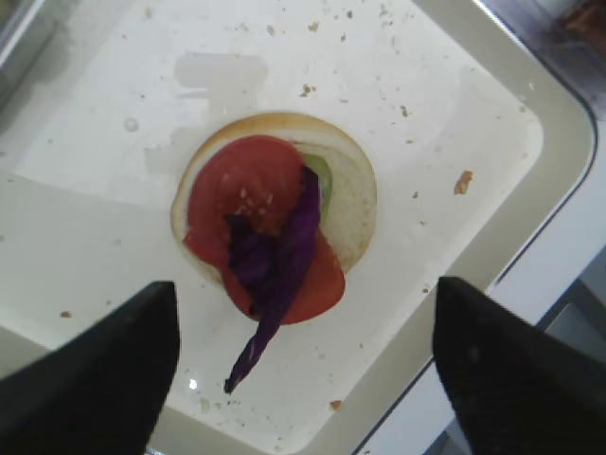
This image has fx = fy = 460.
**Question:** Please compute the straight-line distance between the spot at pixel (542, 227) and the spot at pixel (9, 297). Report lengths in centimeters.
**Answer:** 25.5 centimeters

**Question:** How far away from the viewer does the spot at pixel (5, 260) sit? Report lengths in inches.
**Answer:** 8.4 inches

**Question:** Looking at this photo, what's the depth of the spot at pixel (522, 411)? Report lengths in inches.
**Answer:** 3.1 inches

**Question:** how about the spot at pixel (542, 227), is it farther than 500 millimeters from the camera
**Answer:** nope

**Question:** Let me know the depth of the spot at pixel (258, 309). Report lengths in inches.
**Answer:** 7.6 inches

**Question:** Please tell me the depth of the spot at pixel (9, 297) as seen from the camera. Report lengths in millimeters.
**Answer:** 220 millimeters

